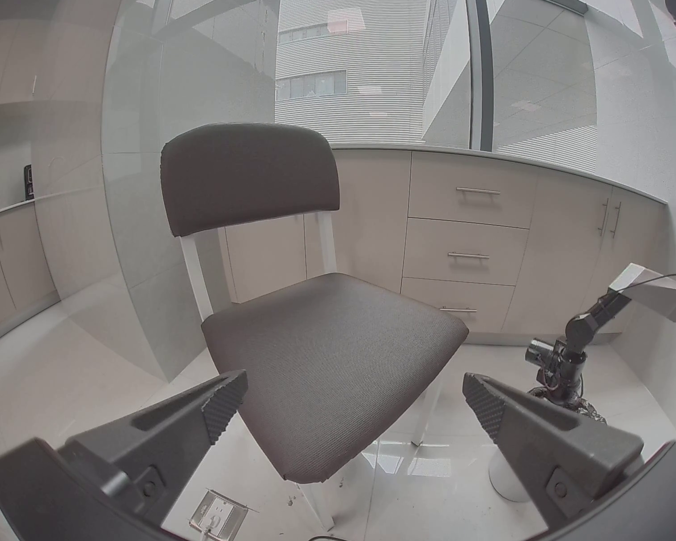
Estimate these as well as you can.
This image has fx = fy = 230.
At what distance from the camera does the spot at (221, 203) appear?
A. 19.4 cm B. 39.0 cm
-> B
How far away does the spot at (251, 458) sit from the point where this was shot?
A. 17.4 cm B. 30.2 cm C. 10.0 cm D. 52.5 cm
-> D
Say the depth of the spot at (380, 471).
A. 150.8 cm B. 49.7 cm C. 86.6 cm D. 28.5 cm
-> B
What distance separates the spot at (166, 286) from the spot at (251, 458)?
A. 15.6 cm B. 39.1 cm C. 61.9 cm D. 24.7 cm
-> C
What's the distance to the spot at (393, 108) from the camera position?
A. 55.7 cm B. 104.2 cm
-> B
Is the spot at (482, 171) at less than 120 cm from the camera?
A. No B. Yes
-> B
